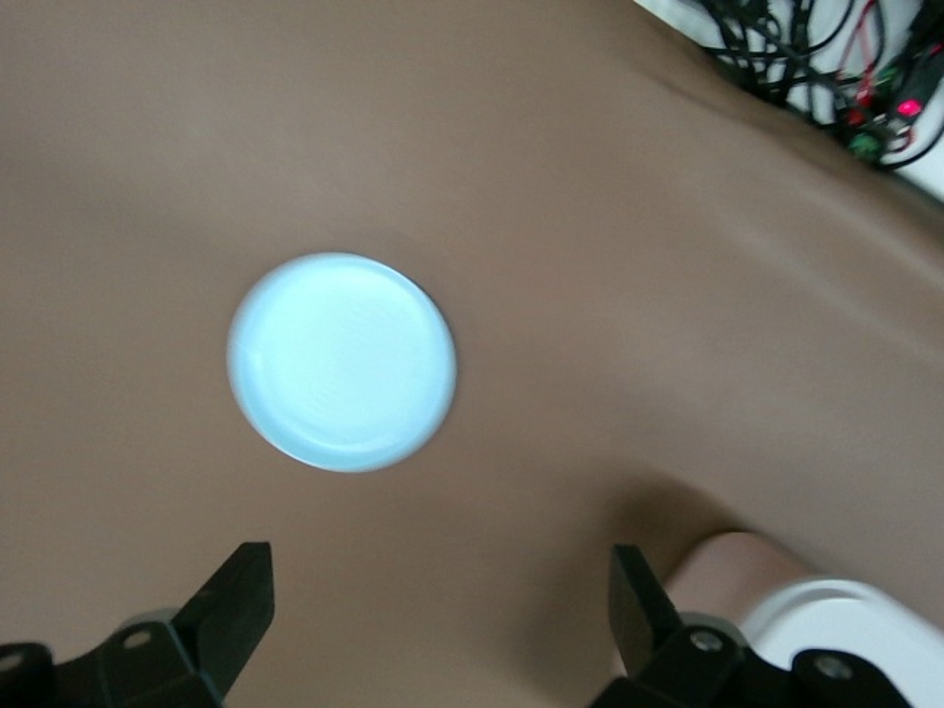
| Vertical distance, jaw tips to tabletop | 35.1 cm. |
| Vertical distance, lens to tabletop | 50.5 cm. |
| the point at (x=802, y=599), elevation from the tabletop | 15.2 cm. |
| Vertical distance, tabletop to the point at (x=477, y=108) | 0.0 cm. |
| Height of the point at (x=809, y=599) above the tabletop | 15.2 cm. |
